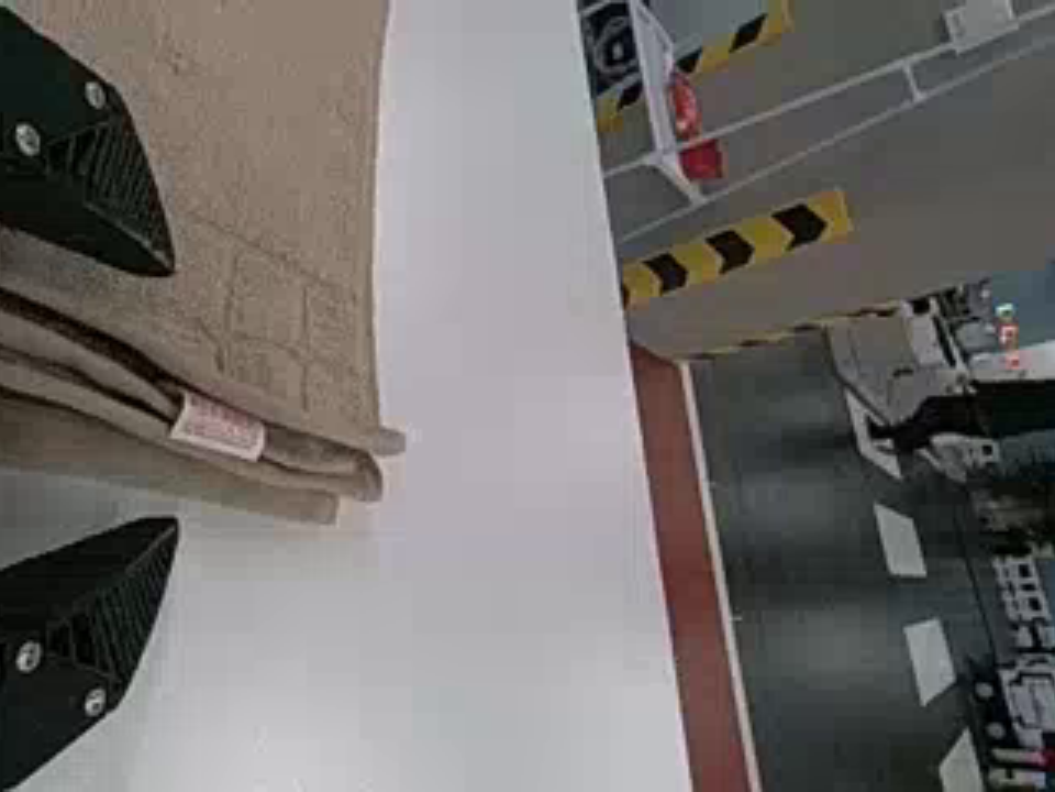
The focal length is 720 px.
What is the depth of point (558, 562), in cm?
35.9
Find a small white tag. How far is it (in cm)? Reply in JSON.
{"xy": [219, 427], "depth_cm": 21.7}
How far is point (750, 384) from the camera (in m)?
3.81
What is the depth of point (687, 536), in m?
2.69
